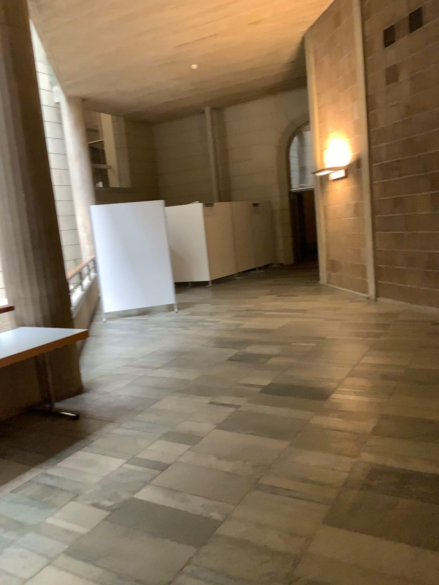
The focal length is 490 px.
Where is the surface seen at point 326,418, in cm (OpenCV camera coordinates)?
(78, 93, 354)

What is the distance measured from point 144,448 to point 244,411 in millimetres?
868

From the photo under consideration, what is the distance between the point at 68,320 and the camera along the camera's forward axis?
14.9 ft

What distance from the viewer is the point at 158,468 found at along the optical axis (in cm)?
303

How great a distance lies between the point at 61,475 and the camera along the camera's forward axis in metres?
3.06

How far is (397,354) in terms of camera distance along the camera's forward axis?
468 cm

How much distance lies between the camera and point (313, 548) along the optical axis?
2.19 m

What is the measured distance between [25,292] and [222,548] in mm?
2930

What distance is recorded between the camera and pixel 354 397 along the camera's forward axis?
3.84m

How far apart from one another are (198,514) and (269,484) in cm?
45

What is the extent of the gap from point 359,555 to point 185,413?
76.8 inches

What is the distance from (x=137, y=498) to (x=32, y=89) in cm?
348

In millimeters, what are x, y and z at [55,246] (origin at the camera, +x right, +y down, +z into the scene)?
(-1496, -398, 4391)

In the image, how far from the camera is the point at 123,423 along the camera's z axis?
3.78 meters

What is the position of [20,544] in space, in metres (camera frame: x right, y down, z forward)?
(-0.99, 1.26, 2.41)

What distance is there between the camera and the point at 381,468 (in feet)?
9.16

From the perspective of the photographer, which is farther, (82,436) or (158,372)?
(158,372)

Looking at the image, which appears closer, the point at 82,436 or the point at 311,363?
the point at 82,436

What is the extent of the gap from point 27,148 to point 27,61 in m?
0.73

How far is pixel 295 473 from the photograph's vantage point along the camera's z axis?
284 centimetres
